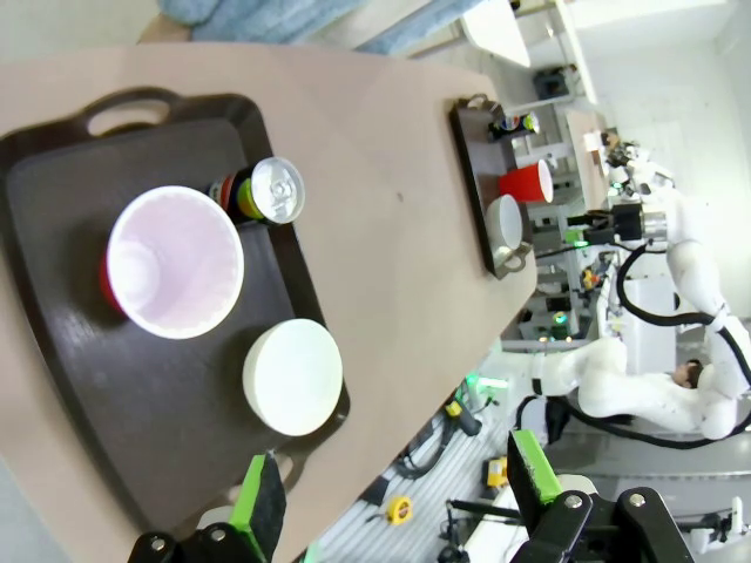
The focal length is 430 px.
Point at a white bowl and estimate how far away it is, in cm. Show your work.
Pixel: (293, 378)
Edges: (292, 320), (292, 435)
Size in the image = 435 - 320 = 115 px
Real size ≈ 10.9 cm
Distance from the camera = focal length · real size / size in the image = 430 · 10.9 / 115 = 40.8 cm
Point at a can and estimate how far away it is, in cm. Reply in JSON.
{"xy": [264, 192], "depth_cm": 32.0}
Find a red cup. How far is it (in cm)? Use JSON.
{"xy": [530, 182], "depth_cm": 88.2}
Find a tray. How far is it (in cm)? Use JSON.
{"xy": [168, 425], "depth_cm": 33.7}
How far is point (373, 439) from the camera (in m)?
0.563
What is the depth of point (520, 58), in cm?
135.1
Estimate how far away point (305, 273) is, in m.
0.450
